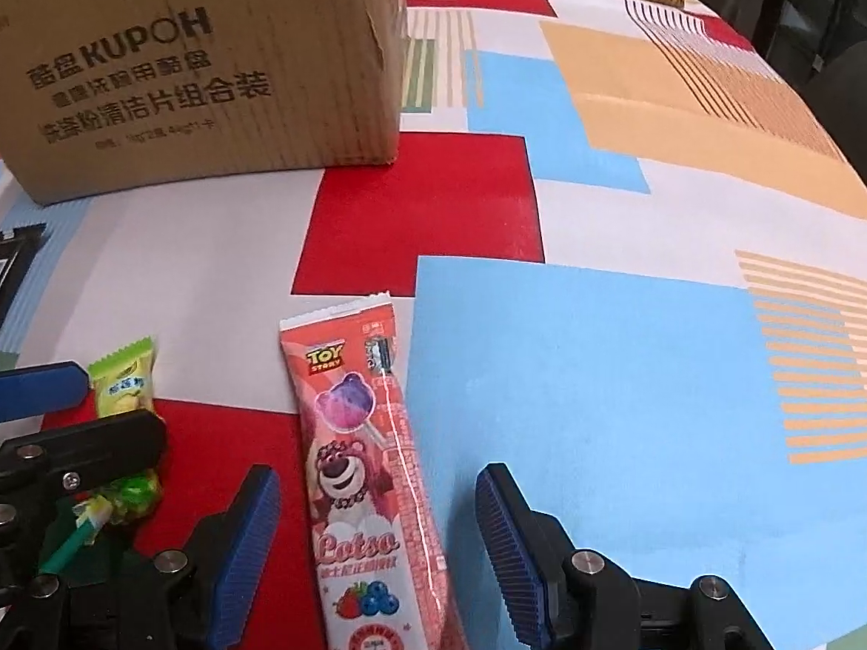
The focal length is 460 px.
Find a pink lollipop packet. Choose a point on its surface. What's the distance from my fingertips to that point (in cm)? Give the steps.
Where the fingertips would meet: at (381, 477), depth: about 12.9 cm
Pink lollipop packet: at (372, 493), depth: about 12.3 cm
Ahead = object depth - fingertip depth = 12.3 - 12.9 = -0.6 cm
Right of the fingertips: about -0.3 cm
Down from the fingertips: about 0.3 cm
Total distance = sqrt(ahead^2 + right^2 + down^2) = sqrt((-0.6)^2 + (-0.3)^2 + 0.3^2) = 0.7 cm
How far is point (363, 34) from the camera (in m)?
0.137
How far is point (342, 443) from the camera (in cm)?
13.1
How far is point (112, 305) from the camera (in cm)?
18.2
